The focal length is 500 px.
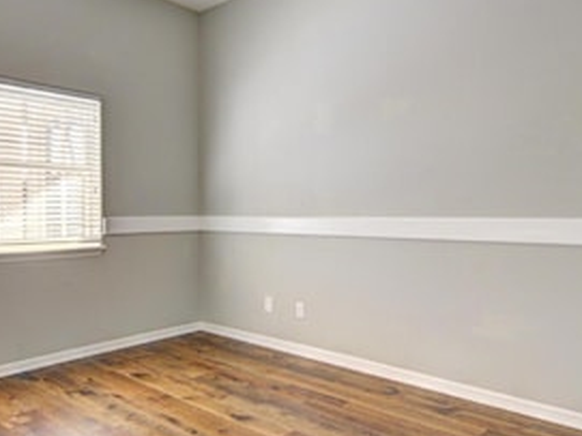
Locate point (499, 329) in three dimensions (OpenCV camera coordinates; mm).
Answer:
(1053, 590, 2970)

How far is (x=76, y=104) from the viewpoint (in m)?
3.33

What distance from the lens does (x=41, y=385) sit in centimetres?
282

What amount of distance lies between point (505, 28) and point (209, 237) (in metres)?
2.59

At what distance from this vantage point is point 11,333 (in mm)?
2954

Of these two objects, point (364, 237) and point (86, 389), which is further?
point (364, 237)

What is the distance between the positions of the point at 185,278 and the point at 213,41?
206cm

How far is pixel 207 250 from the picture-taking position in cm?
428

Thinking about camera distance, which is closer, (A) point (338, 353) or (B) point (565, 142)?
(B) point (565, 142)

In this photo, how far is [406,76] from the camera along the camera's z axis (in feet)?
10.6

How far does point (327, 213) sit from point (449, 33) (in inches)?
52.8

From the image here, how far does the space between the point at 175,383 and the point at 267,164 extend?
1771 mm

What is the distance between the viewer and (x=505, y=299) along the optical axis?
295cm

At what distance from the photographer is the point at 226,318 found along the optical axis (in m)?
4.18

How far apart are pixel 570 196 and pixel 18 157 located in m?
3.16

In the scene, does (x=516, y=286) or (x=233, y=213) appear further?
(x=233, y=213)

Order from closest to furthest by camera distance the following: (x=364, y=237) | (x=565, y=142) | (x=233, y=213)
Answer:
(x=565, y=142) < (x=364, y=237) < (x=233, y=213)

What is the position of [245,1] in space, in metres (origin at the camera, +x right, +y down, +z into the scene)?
(-0.42, -1.77, 3.99)

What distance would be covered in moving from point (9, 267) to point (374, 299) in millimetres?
2372

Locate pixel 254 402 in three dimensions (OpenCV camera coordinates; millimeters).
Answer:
(-246, 1018, 2808)

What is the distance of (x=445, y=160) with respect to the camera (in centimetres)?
312

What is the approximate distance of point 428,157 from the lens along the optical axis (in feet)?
10.4

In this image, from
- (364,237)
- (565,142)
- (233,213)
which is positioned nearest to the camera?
(565,142)
